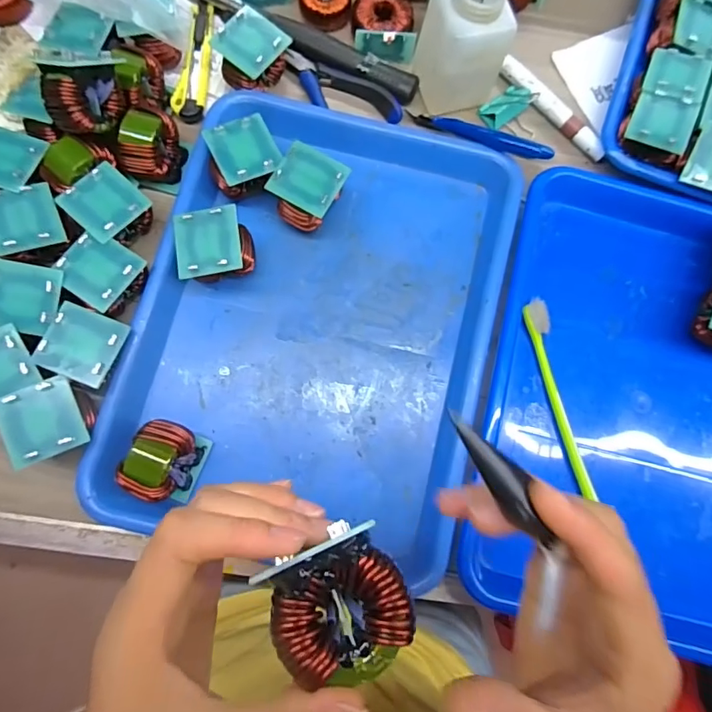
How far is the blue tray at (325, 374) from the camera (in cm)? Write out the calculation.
Endpoints: (250, 92), (148, 533)
Actual size ≈ 33.0 cm
Size in the image = √((250 − 148)² + (533 − 92)²) = 453 px
Focal length ≈ 490 px
Distance = focal length × actual size ÷ size in the image = 490 × 33.0 ÷ 453 = 35.7 cm
